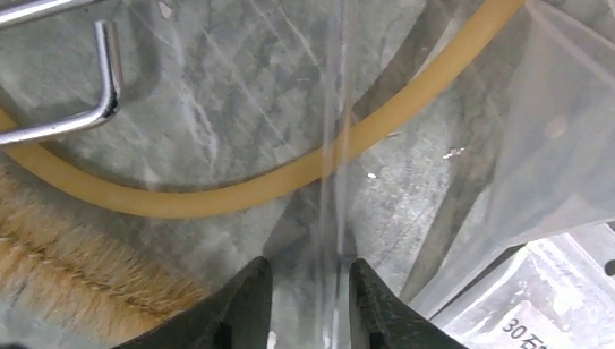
| camera proximity the spot at x=281, y=250 vs the spot at x=235, y=0 | spot at x=235, y=0 |
| depth at the spot at x=190, y=170 (m) | 0.139 |
| the spot at x=225, y=154 → the spot at x=235, y=0 length (m) | 0.040 |
| lens-to-spot at x=225, y=154 distance (m) | 0.138 |
| the spot at x=285, y=75 z-depth (m) | 0.131 |
